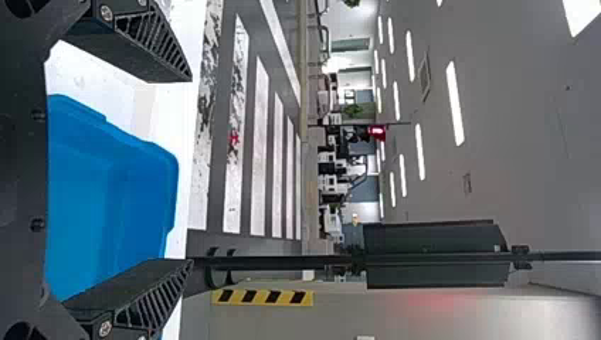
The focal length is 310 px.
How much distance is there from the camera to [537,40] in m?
2.60

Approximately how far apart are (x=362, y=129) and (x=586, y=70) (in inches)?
207.09

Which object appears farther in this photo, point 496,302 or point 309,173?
point 309,173

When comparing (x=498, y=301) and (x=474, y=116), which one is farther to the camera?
(x=474, y=116)

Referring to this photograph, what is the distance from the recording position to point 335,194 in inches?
384.72

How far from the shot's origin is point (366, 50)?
28.739ft

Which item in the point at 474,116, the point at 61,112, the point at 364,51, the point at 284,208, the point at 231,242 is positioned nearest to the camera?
the point at 61,112

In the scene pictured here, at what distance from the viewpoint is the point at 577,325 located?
1.98 m

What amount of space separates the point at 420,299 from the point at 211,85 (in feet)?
7.58

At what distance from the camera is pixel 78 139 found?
1.248 ft

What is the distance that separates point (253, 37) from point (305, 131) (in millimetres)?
3529

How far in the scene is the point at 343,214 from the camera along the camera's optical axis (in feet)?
32.94

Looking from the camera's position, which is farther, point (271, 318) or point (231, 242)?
point (231, 242)

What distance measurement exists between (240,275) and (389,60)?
7.08 metres

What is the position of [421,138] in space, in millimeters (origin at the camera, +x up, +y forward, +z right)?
(654, 6580, 2490)

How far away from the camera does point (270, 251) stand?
413.2 centimetres

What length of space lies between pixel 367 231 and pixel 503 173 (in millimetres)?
2359

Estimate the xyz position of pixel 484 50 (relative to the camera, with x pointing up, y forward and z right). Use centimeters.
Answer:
(139.6, 359.6, 210.4)

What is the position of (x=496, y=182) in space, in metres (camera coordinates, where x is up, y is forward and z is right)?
(-0.150, 3.399, 2.128)

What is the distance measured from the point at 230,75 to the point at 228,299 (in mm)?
2019

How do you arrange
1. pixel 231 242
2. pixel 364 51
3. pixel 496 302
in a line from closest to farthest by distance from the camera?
pixel 496 302 → pixel 231 242 → pixel 364 51

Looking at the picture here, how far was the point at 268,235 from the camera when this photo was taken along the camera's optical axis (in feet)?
13.49

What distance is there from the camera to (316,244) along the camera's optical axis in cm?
713.9
